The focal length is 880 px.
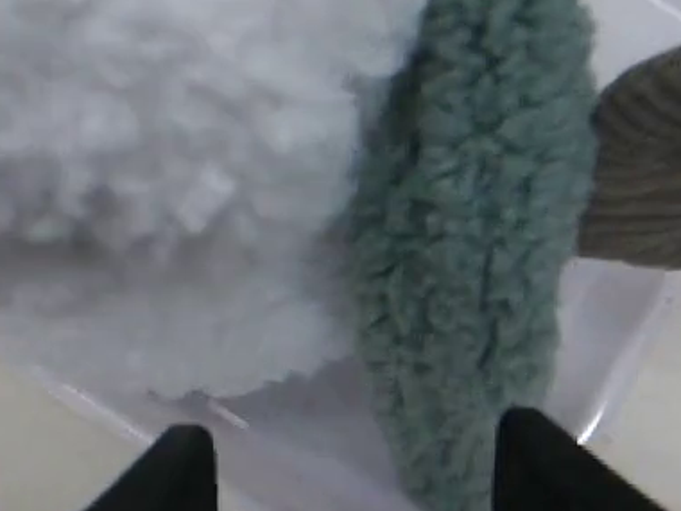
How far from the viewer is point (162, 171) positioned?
0.100 m

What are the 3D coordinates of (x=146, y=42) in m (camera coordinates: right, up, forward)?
(-0.020, 0.022, 0.090)

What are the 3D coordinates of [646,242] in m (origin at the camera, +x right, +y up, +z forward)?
(0.047, 0.002, 0.137)

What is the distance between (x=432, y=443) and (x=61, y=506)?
13.5 centimetres

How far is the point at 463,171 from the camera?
11.1cm

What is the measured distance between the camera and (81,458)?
246mm

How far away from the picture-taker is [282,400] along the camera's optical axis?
24.6cm

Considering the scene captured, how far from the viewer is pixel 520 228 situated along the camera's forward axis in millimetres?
119

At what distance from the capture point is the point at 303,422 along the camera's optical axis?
0.245m

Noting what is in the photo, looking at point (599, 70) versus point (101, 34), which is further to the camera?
point (599, 70)

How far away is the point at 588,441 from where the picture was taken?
0.789ft

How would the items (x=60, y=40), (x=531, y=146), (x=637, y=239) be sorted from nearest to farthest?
1. (x=60, y=40)
2. (x=531, y=146)
3. (x=637, y=239)

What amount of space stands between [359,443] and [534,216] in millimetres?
139

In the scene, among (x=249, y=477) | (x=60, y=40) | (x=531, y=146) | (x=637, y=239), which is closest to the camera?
(x=60, y=40)

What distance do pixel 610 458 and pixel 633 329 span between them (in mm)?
36

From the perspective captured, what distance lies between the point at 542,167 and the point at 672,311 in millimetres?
148

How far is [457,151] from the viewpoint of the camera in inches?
4.30

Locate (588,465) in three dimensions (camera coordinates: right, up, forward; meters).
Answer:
(0.028, -0.024, 0.099)

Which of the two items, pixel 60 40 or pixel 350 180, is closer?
pixel 60 40

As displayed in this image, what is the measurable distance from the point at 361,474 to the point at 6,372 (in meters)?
0.105

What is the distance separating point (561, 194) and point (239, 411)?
0.489ft

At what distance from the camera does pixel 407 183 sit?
0.113m
